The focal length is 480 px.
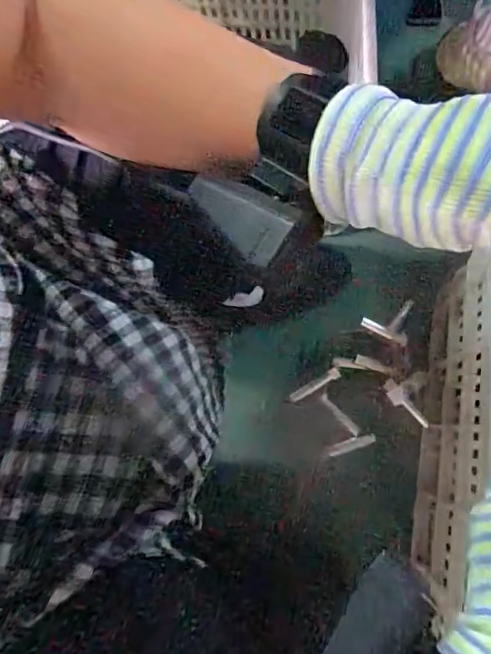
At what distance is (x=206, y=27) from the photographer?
21.7cm

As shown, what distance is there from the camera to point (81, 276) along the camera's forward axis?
354 mm

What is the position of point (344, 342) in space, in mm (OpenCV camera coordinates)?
(149, 17, 686)

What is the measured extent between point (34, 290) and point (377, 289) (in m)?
0.463

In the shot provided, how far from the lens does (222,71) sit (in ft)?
0.697

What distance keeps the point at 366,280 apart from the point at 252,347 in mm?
188

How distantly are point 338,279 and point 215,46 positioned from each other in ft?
1.661

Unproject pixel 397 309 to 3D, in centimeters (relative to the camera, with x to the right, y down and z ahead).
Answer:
(22.1, -2.8, 66.0)

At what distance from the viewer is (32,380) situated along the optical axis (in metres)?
0.321

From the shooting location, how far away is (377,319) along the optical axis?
2.191ft

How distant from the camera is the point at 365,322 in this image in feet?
2.208

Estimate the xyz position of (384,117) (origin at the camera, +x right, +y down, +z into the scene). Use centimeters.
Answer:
(5.4, -8.1, 16.8)

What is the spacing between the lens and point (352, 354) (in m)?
0.683

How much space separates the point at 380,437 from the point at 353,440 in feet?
0.122

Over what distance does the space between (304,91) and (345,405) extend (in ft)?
1.812

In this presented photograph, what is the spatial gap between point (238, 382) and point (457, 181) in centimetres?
58.2

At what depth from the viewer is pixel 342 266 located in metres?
0.690

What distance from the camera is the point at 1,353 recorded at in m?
0.262
